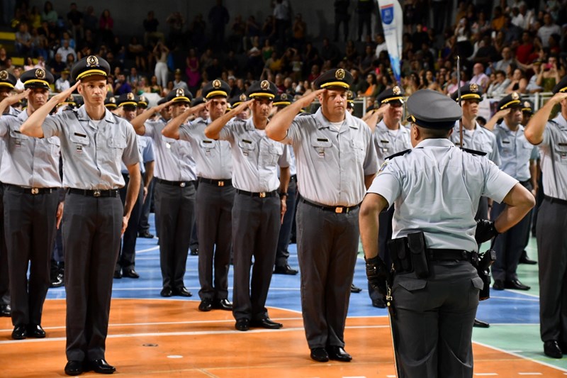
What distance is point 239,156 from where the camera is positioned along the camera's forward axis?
1492 centimetres

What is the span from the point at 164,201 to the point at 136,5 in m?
33.1

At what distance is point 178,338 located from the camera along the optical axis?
13390 millimetres

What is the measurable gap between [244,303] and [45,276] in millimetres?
1964

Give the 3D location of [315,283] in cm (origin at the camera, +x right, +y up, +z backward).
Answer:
(26, -75, -1217)

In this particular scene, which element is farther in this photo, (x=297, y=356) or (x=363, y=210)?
(x=297, y=356)

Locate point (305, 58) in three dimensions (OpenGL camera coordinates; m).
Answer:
(0.65, 3.82, -44.54)

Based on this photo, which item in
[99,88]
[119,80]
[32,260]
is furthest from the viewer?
[119,80]

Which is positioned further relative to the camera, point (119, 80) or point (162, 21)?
point (162, 21)

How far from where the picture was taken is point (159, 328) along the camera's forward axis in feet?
46.6

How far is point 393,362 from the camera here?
480 inches

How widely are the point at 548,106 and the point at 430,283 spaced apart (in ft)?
14.5

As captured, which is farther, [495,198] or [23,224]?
[23,224]

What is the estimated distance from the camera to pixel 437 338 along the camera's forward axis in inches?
306

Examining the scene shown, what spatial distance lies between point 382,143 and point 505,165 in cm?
310

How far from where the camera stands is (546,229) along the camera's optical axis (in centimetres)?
1272

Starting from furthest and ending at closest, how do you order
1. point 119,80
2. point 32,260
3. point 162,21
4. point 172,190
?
point 162,21, point 119,80, point 172,190, point 32,260

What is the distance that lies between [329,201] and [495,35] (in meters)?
25.0

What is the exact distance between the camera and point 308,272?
40.1 feet

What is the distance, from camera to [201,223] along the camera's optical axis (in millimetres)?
16246

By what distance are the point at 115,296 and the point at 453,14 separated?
2600 centimetres

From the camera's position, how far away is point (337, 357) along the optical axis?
39.9ft

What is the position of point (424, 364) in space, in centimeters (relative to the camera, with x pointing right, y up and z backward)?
(71, -88, -764)
